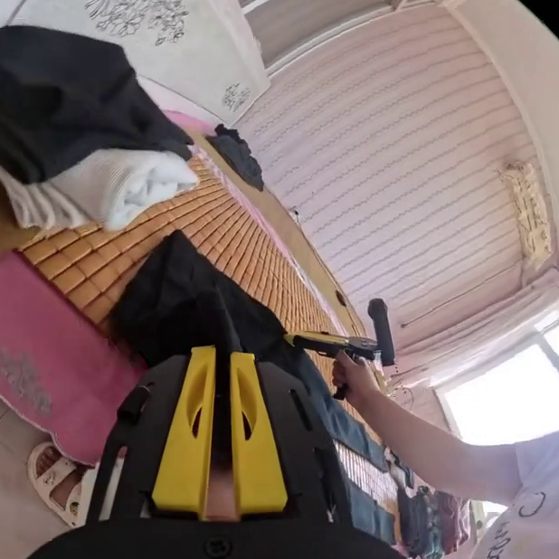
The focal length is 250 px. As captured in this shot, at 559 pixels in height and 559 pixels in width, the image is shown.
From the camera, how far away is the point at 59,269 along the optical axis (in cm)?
21.4

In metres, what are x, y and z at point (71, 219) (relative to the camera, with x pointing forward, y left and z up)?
(0.189, 0.187, 0.070)

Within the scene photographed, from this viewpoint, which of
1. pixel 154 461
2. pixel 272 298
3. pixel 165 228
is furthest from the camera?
pixel 272 298

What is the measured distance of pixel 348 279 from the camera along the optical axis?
2.382 metres

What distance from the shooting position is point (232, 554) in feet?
0.100

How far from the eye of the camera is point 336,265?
2343 millimetres

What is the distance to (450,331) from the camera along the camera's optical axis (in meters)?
2.403

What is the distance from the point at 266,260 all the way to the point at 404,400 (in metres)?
2.210

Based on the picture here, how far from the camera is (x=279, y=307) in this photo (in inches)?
27.78

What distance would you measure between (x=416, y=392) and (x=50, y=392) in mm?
2766

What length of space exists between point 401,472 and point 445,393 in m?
1.687

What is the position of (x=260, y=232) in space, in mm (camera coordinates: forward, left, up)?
(1021, 72, 189)

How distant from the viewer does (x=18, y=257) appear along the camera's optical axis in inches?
7.07

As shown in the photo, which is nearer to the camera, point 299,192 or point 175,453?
point 175,453

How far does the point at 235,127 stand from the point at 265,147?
0.945ft

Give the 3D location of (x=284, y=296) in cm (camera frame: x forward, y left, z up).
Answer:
(80.1, -1.6, -5.1)

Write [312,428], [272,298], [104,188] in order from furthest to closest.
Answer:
1. [272,298]
2. [104,188]
3. [312,428]

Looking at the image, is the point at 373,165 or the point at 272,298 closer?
the point at 272,298

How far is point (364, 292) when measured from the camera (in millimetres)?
2425

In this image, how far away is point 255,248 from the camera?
83.8cm

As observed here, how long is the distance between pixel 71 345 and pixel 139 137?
244 millimetres

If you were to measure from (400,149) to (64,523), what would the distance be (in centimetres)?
271.9

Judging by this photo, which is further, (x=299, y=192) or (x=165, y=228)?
(x=299, y=192)
